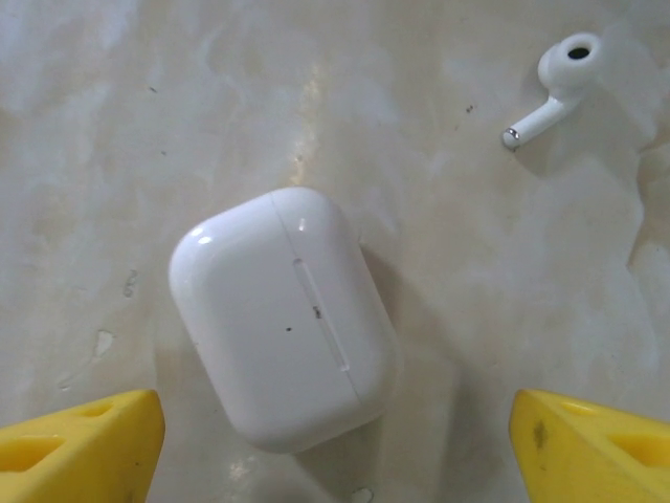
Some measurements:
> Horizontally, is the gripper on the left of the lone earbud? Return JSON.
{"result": true}
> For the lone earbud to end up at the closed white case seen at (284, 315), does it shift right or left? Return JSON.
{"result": "left"}
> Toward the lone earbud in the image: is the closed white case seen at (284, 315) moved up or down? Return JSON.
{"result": "up"}
